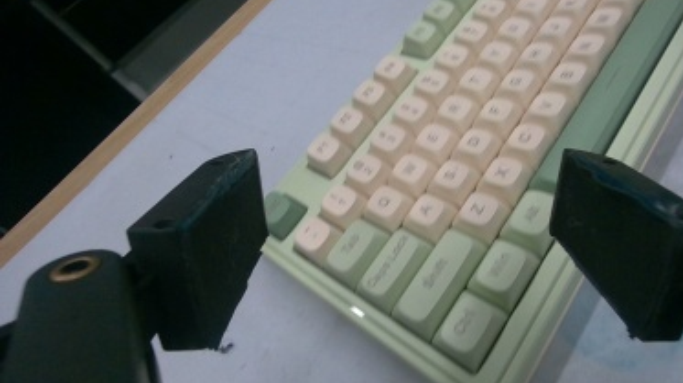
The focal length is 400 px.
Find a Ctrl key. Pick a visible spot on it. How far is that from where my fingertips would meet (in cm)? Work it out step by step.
Where the fingertips would meet: at (406, 182), depth ≈ 10.8 cm
Ctrl key: at (469, 328), depth ≈ 13.2 cm
Forward = object depth - fingertip depth = 13.2 - 10.8 = 2.4 cm
Right of the fingertips ≈ 2.2 cm
Down from the fingertips ≈ 4.7 cm
Distance = sqrt(forward^2 + right^2 + down^2) = sqrt(2.4^2 + 2.2^2 + 4.7^2) = 5.7 cm
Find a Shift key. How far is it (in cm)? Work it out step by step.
Pixel: (423, 305)
Edge pixels: (409, 327), (468, 236)
Size in pixels = sqrt((468 - 409)^2 + (327 - 236)^2) = 108 px
Actual size ≈ 3.9 cm
Distance from the camera = focal length * actual size / size in pixels = 400 * 3.9 / 108 = 14.4 cm
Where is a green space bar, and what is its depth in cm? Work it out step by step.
Pixel: (592, 129)
Edge pixels: (593, 80), (631, 104)
Size in pixels = sqrt((631 - 593)^2 + (104 - 80)^2) = 45 px
Actual size ≈ 1.8 cm
Distance from the camera = focal length * actual size / size in pixels = 400 * 1.8 / 45 = 16.0 cm
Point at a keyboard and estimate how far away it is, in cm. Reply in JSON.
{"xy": [537, 66], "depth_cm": 18.3}
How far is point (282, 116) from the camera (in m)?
0.292
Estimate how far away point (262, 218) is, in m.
0.102
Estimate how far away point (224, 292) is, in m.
0.081
